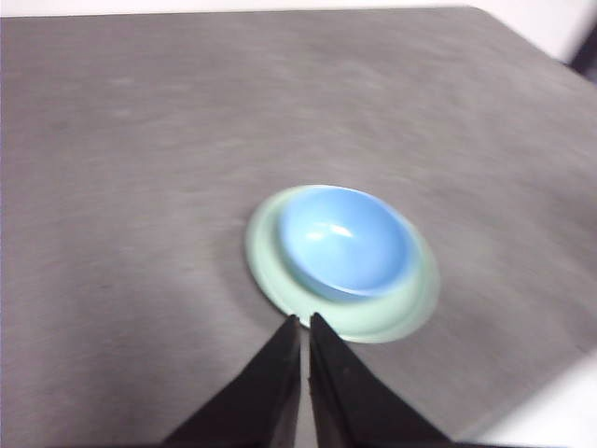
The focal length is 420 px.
(1) At what distance from the camera does the desk located at (122, 186) appear?
A) 0.10 m
B) 0.48 m
C) 0.28 m
D) 0.17 m
Solution: B) 0.48 m
(2) camera to the green plate located at (271, 272) distance pls
A) 0.44 m
B) 0.21 m
Solution: A) 0.44 m
(3) From where this photo was taken, how far away is point (213, 64)?
A) 0.67 m
B) 0.34 m
Solution: A) 0.67 m
(4) How far does point (54, 166) lie from the point of view of this shot?
A) 0.05 m
B) 0.23 m
C) 0.11 m
D) 0.48 m
Solution: D) 0.48 m
(5) Which of the two, the blue bowl located at (342, 242) or point (409, 202), is further from the camera?
A) point (409, 202)
B) the blue bowl located at (342, 242)
Solution: A) point (409, 202)
(6) How far apart are the green plate located at (271, 272) and the desk located at (122, 186) in real space, point to point?
A) 0.20 m
B) 0.11 m
C) 0.35 m
Solution: A) 0.20 m
(7) Could you estimate how far point (42, 396) is from the camera?
A) 0.69 m
B) 0.33 m
Solution: B) 0.33 m
